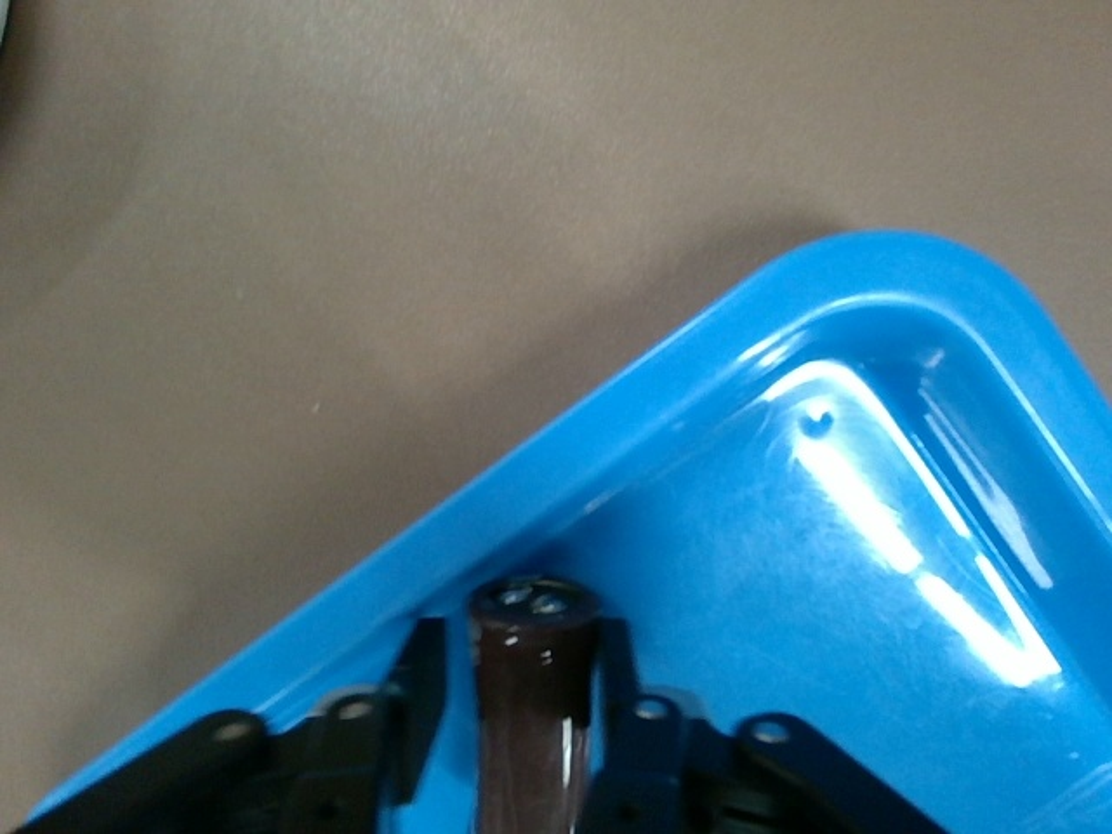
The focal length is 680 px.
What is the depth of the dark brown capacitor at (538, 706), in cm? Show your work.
Actual span: about 2.4 cm
Edges: (476, 706), (589, 706)
Span in pixels = 589 - 476 = 113 px
Depth = focal length * actual span / span in pixels = 680 * 2.4 / 113 = 14.4 cm
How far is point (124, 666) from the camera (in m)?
0.179
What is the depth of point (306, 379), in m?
0.164
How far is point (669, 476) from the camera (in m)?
0.160
